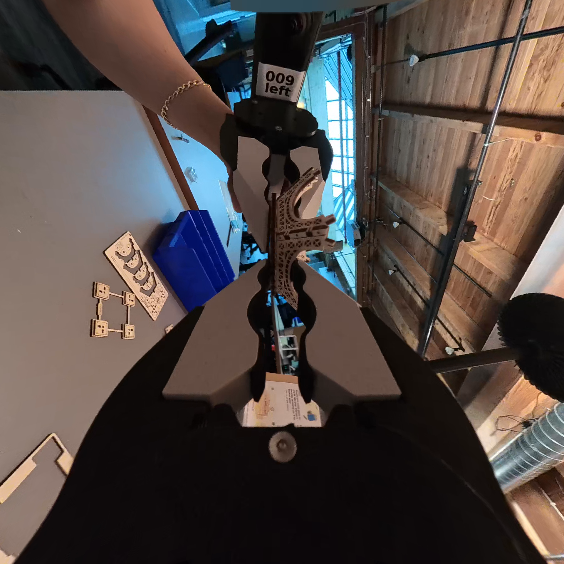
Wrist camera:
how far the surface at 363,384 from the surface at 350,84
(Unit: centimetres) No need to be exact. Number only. 640
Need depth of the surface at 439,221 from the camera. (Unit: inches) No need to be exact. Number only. 133
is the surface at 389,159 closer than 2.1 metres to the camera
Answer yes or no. No
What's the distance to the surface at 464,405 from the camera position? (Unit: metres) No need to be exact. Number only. 3.13
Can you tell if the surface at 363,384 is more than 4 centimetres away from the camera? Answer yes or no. Yes
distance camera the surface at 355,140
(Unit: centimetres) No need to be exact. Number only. 498
